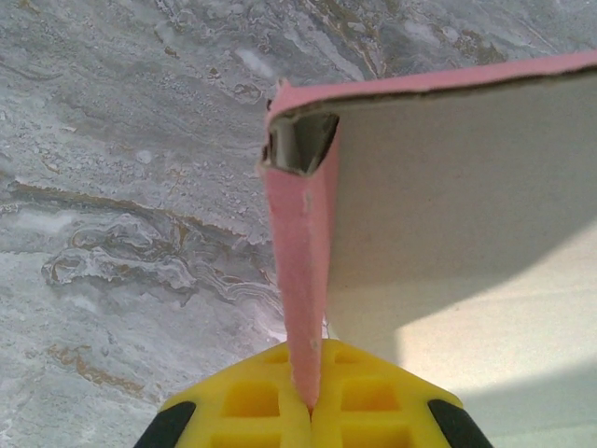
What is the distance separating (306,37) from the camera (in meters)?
0.304

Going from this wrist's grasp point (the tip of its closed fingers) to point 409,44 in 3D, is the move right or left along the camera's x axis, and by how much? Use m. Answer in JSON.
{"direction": "right", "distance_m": 0.095}

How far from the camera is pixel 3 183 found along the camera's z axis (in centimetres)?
25.1

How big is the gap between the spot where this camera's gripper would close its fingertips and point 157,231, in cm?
21.7

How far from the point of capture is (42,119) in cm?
25.6

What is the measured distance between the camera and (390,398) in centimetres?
6.7

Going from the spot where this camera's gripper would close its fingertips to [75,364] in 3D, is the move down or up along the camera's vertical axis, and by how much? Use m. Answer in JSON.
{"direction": "down", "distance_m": 0.066}

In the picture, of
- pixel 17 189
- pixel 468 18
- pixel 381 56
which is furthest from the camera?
pixel 468 18

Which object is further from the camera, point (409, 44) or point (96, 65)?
point (409, 44)

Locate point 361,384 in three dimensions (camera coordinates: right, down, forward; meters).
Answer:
(0.011, 0.031, 0.070)

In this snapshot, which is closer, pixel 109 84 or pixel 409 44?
pixel 109 84

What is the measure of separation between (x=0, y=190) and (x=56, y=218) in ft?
0.129

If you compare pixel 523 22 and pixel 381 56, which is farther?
pixel 523 22

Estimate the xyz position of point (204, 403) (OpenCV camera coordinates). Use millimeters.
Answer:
(-17, 31, 63)

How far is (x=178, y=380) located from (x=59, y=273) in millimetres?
118

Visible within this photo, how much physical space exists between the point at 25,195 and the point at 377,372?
0.282 m

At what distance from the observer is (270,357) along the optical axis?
79 mm

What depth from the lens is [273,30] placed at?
297 millimetres

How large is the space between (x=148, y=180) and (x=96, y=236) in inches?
2.17

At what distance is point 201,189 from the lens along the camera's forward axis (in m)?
0.284

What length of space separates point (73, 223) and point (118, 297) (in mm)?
63

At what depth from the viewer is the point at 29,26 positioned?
0.834 feet

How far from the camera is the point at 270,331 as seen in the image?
0.298 meters

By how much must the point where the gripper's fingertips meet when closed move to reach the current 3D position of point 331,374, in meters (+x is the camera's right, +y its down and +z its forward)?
(0.004, -0.006, -0.021)

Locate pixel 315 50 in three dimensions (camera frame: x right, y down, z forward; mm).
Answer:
(11, -146, 306)

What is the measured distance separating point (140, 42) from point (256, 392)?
286mm

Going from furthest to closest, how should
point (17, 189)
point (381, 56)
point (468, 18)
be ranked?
point (468, 18)
point (381, 56)
point (17, 189)
